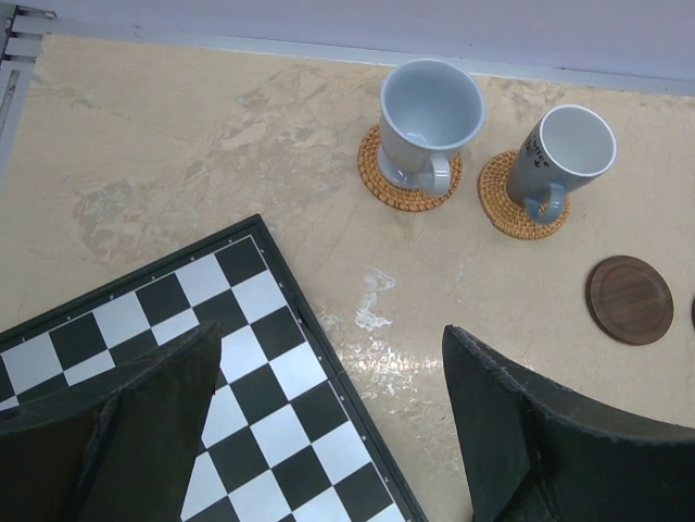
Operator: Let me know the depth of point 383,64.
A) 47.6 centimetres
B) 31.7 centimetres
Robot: A
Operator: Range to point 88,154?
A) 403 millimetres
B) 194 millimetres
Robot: A
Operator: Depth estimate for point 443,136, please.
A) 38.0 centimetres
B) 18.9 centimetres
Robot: A
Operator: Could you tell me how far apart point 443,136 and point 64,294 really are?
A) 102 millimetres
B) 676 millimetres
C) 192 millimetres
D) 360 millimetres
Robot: D
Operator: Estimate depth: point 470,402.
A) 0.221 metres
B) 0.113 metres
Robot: B
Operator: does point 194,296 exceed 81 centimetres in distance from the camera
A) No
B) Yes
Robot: A
